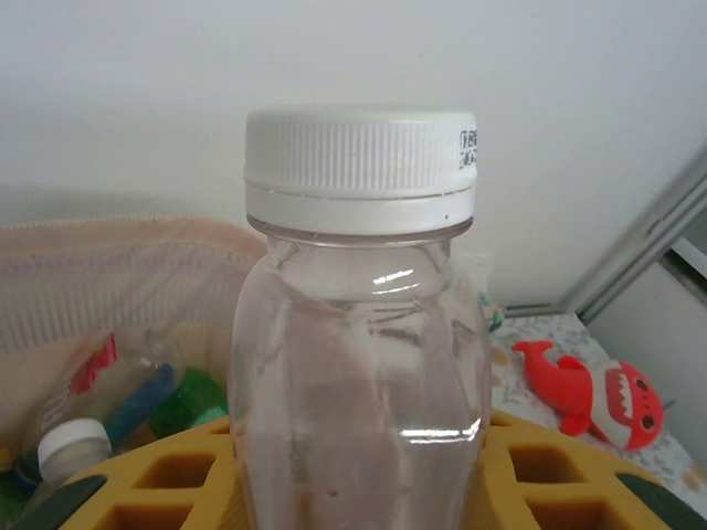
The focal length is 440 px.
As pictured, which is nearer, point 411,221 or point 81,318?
point 411,221

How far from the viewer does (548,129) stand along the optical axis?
22.79 inches

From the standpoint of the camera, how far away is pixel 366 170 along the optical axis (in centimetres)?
6.1

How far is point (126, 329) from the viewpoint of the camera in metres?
0.33

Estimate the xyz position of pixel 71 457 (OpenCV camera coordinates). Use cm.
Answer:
(-17.3, 12.0, 26.9)

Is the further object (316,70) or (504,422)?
(316,70)

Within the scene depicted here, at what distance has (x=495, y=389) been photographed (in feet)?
2.20

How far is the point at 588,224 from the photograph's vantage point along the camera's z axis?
30.68 inches

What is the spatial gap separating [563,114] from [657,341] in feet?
1.86

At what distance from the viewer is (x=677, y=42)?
21.49 inches

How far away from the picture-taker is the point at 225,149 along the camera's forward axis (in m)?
0.45

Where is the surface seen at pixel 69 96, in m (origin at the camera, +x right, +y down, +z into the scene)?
(-0.238, -0.143, 0.366)

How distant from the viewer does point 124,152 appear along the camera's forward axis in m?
0.41

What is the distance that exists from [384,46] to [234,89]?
0.499 feet

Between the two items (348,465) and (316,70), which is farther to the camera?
(316,70)

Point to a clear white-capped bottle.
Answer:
[359,331]

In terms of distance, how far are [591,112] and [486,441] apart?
63.9 centimetres

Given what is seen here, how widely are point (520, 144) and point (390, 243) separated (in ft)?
1.92
